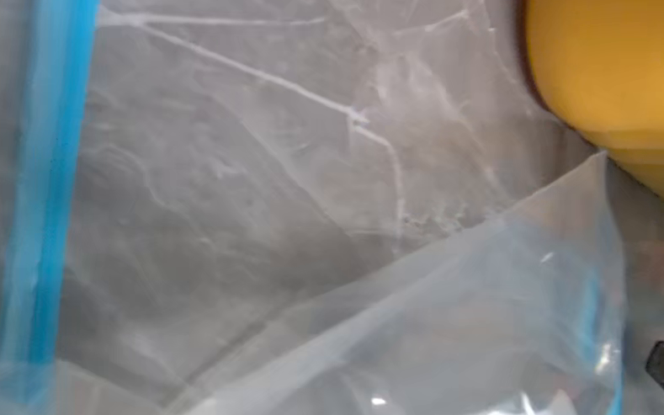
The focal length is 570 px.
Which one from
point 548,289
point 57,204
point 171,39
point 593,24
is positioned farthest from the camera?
point 548,289

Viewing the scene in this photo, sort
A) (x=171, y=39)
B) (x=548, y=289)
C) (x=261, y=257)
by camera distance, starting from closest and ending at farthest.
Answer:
(x=171, y=39), (x=261, y=257), (x=548, y=289)

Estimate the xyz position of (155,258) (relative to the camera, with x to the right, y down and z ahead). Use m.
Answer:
(-0.042, 0.012, 0.130)

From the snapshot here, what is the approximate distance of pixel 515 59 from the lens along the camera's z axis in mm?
273

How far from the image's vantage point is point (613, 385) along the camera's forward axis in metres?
0.36

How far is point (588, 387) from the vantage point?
339mm

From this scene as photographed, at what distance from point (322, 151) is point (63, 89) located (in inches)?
3.38

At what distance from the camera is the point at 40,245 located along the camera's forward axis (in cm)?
10.6

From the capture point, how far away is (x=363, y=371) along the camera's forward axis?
0.641ft

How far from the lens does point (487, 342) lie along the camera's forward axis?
25.7 centimetres

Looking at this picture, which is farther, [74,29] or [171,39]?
[171,39]

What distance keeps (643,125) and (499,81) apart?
0.05 meters

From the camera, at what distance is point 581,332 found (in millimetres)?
331

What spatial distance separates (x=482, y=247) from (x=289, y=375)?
112 mm

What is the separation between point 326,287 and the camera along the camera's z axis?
0.18m

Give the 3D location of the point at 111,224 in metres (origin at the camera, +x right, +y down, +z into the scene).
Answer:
(-0.049, 0.004, 0.120)

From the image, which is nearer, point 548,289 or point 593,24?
point 593,24

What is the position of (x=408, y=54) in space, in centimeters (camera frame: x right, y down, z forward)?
(2.3, -4.9, 21.2)

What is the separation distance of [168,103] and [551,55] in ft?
0.56

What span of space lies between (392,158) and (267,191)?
0.06 metres

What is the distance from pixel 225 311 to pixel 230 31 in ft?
0.23

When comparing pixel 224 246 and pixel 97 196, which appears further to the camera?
pixel 224 246

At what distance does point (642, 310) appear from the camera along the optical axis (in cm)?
40.0
